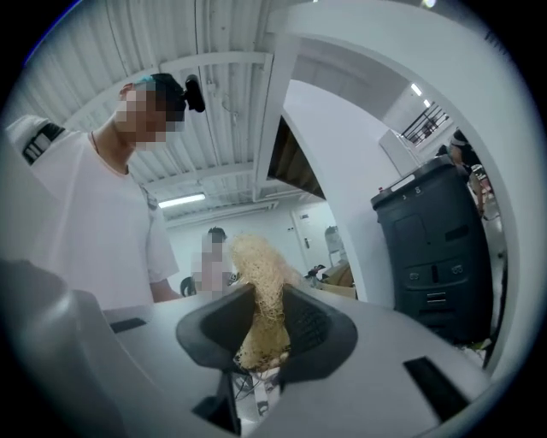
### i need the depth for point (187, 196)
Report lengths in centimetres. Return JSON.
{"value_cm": 209.7}

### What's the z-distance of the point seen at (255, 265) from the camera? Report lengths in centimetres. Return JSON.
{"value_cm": 10.5}

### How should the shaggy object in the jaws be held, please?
Gently but securely, without tugging the strands.

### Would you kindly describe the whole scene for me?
This is a fisheye view of an indoor space with white walls, a ribbed white ceiling and bright strip lights. A person in a white T-shirt stands on the left, and other people are farther back. A big dark container-like object stands on the right, and gripper jaws are in the foreground.

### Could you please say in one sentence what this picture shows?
A wide-angle view from a gripper shows its dark jaws holding a shaggy, yellowish-tan object, with people in a bright white room behind it.

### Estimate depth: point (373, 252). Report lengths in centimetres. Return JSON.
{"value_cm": 74.4}

